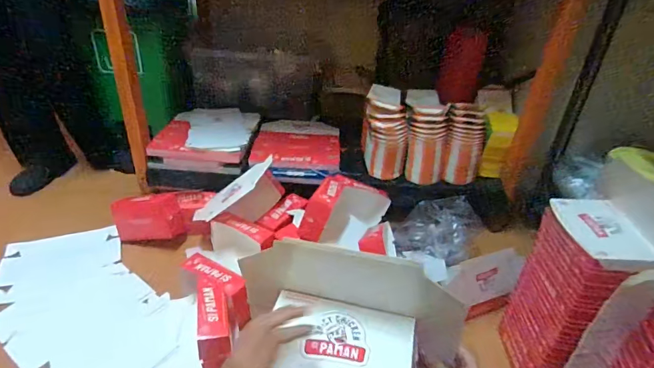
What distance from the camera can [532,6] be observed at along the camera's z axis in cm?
106.1

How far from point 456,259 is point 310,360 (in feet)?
2.32

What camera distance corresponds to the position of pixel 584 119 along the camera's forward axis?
3.408 feet

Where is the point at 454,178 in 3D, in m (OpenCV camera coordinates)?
(0.406, -0.018, 1.253)

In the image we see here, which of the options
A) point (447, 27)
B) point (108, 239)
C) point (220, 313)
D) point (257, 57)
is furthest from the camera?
point (257, 57)

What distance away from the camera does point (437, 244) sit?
107.7 cm

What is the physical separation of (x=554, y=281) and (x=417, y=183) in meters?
0.56

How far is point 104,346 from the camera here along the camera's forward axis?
87.7 cm

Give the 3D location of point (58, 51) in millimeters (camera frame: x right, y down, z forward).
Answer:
(-913, -453, 1341)

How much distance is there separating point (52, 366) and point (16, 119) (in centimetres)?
93.7

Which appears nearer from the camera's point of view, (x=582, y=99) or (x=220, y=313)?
(x=220, y=313)

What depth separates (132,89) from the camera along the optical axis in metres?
1.10

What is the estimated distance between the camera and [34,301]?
3.157ft

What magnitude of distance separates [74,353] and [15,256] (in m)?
0.41

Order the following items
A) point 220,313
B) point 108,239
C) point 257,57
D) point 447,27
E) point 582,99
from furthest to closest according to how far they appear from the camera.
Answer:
point 257,57 → point 447,27 → point 108,239 → point 582,99 → point 220,313

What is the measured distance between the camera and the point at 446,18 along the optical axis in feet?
4.23

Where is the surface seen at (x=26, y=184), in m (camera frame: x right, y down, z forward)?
(-1.099, 0.001, 1.440)

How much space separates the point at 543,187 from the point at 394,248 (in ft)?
1.52

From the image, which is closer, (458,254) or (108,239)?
(458,254)

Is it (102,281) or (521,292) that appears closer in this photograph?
(521,292)

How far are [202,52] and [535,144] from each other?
1.15 m

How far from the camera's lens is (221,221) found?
1070mm

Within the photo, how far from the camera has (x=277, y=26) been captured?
4.782ft
